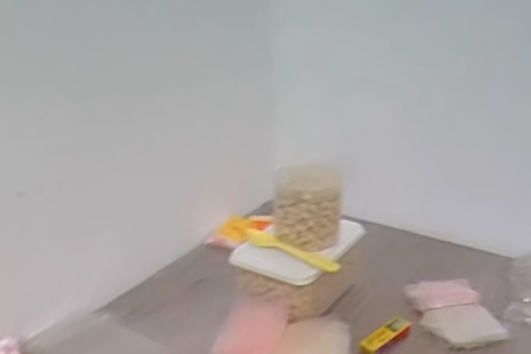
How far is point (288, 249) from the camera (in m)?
0.843
